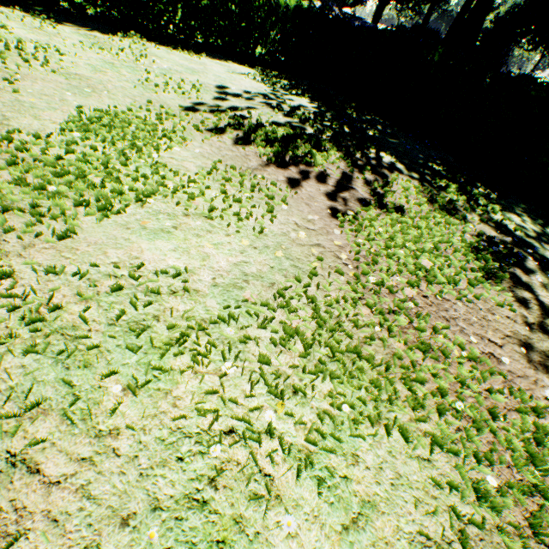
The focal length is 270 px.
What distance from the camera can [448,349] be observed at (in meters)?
2.77

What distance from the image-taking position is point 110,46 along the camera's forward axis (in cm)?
802

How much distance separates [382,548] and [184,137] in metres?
5.59

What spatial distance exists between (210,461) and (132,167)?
3707 millimetres

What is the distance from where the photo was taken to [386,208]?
4738mm

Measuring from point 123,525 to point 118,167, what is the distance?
380 cm

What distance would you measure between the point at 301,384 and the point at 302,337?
419mm

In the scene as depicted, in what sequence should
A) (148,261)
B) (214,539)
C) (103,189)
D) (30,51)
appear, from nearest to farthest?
(214,539), (148,261), (103,189), (30,51)

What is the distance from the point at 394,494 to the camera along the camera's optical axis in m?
1.79

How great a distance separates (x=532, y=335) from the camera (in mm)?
3289

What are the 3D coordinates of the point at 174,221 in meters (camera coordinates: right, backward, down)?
(-1.15, -3.15, -0.61)

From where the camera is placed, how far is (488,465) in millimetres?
2045

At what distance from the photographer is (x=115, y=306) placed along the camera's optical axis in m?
2.15

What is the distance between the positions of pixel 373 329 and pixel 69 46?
10.3 m

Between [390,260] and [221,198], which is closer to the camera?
[390,260]

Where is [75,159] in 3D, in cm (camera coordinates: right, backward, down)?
(-253, -350, -147)

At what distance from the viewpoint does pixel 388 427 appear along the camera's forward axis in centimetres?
204

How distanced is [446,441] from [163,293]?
2.51 metres

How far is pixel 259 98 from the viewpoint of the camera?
7.80 metres

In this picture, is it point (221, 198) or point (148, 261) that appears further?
point (221, 198)

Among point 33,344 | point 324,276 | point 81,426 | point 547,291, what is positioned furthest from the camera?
point 547,291

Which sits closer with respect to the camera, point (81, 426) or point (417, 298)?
point (81, 426)

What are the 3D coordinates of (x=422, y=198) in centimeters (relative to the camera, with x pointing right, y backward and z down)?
(283, -525, -145)
